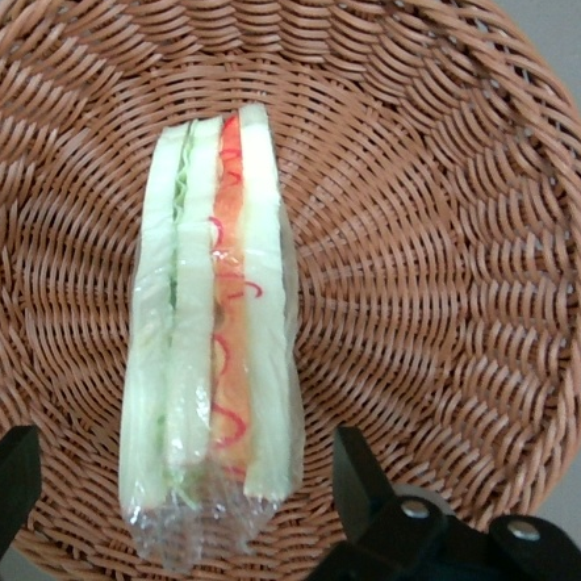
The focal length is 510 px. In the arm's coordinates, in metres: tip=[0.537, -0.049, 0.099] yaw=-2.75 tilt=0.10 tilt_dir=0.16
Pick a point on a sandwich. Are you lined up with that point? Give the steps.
Sandwich: at (213, 345)
Spot straight below the gripper: (190, 435)
Offset right in the picture ≈ 0.009 m
Offset up in the picture ≈ 0.033 m
Picture right, in the arm's axes = (cos(yaw), sin(yaw)) = (cos(-2.75), sin(-2.75)) = (-0.924, -0.382)
Picture up, in the arm's axes = (-sin(yaw), cos(yaw)) = (0.382, -0.924)
Move = offset right · picture right + offset up · picture up = 0.009 · (-0.924, -0.382) + 0.033 · (0.382, -0.924) = (0.004, -0.034) m
New position = tip + move = (0.537, -0.049) + (0.004, -0.034) = (0.541, -0.083) m
Distance to move = √(0.004² + (-0.034)²) = 0.034 m
Lined up (within 0.02 m)? 0.034 ≥ 0.02, so no
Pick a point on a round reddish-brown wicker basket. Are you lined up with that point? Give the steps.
Round reddish-brown wicker basket: at (435, 213)
Spot straight below the gripper: (190, 435)
Offset right in the picture ≈ 0.099 m
Offset up in the picture ≈ 0.067 m
Picture right, in the arm's axes = (cos(yaw), sin(yaw)) = (cos(-2.75), sin(-2.75)) = (-0.924, -0.382)
Picture up, in the arm's axes = (-sin(yaw), cos(yaw)) = (0.382, -0.924)
Move = offset right · picture right + offset up · picture up = 0.099 · (-0.924, -0.382) + 0.067 · (0.382, -0.924) = (-0.066, -0.100) m
New position = tip + move = (0.537, -0.049) + (-0.066, -0.100) = (0.471, -0.149) m
Distance to move = √((-0.066)² + (-0.100)²) = 0.120 m
Lined up (within 0.02 m)? 0.120 ≥ 0.02, so no
